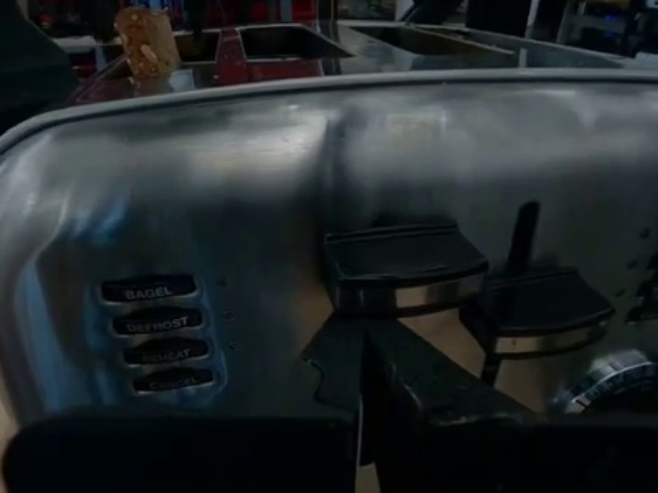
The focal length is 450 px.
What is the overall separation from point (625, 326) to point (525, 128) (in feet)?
0.27

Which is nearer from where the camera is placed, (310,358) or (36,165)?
(310,358)

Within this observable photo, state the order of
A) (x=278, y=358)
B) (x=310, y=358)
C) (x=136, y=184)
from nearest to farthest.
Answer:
1. (x=310, y=358)
2. (x=136, y=184)
3. (x=278, y=358)

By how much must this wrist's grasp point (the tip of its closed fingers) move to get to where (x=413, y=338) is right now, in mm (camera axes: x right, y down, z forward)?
(7, -3, -25)

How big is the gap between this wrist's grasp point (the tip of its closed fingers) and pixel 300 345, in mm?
28

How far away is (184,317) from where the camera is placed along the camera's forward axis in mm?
121

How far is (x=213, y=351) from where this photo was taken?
128mm

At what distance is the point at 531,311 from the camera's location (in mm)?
119

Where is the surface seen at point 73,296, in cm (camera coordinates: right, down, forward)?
(-6.6, 1.3, 11.3)

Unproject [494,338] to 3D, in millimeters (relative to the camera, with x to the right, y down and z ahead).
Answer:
(43, 24, 115)

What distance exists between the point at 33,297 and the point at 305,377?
84 millimetres

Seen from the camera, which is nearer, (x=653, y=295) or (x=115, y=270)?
(x=115, y=270)

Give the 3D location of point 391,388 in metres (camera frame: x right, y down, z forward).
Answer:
(0.011, 0.024, 0.075)

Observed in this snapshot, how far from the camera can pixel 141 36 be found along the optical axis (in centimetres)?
16.8

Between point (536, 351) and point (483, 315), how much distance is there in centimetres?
1.6

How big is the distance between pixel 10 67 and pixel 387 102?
0.31 metres

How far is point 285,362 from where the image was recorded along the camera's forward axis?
0.13 meters

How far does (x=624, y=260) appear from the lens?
138 mm

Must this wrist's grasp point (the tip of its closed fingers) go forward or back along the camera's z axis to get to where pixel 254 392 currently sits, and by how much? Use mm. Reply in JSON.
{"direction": "forward", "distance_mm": 25}

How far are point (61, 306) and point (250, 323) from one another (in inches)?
1.93

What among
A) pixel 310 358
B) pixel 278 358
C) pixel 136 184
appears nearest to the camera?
pixel 310 358

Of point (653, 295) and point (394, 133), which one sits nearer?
point (394, 133)

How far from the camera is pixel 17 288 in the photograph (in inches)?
4.36

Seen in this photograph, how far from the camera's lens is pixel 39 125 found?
0.12m

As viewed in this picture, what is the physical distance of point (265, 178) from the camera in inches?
4.40

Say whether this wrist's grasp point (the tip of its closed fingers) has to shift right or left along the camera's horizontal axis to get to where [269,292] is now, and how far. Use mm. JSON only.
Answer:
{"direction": "left", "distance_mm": 26}

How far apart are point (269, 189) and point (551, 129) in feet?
0.26
